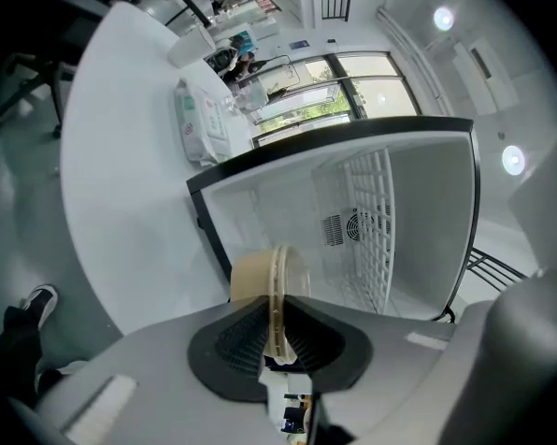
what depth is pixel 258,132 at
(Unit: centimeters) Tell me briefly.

Pixel 258,132 sits about 318.3 centimetres away.

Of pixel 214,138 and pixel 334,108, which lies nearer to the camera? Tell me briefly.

Going with pixel 214,138.

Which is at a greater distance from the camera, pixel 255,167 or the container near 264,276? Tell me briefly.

Looks like pixel 255,167.

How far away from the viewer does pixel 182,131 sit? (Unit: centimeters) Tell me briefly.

It's about 19.6 centimetres away.

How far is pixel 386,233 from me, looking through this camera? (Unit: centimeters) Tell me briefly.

I'd estimate 20.9 centimetres.

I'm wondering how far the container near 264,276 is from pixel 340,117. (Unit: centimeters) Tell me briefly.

About 379.8 centimetres apart.

